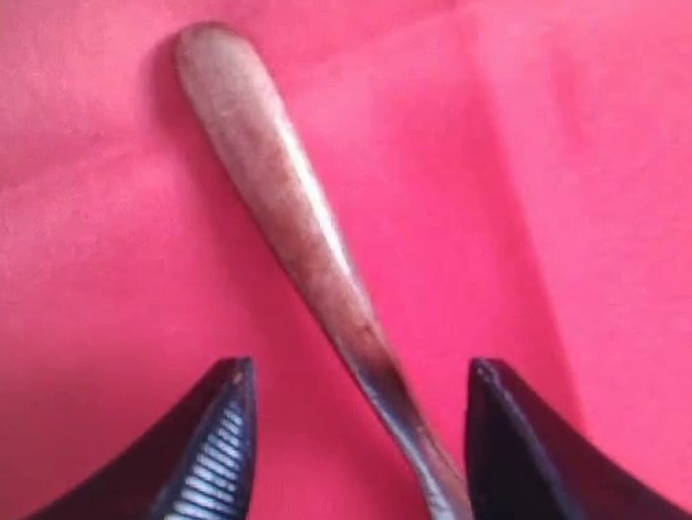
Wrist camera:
**camera to the spot at pixel (635,241) distance pls
In millimeters, please.**
roughly 134 mm

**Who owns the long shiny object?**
Can't tell from the photo.

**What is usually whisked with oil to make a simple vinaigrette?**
Vinegar

**From where the camera stands, is the spot at pixel (80,349) or the spot at pixel (67,33) closer?**
the spot at pixel (67,33)

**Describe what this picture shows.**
A long, shiny object that looks like a utensil handle lies diagonally on bright pink fabric, with two dark gripper fingers at the bottom of the view.

**Depth of the spot at pixel (192,22) from the viewer in millimeters?**
roughly 118 mm

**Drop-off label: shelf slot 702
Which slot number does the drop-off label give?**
The label gives shelf slot 702.

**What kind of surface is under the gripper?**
It is a bright pink, slightly creased cloth.

